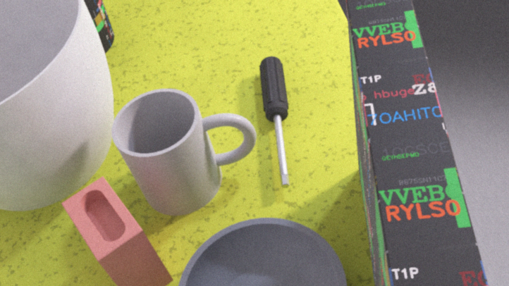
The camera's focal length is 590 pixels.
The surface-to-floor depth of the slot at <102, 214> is 1.2 centimetres.
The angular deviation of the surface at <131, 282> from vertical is 0°.
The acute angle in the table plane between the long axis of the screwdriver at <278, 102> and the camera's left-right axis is 86°.
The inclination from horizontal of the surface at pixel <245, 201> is 0°.
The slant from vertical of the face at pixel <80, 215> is 90°.
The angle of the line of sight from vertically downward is 41°.
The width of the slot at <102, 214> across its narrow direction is 1.7 centimetres.
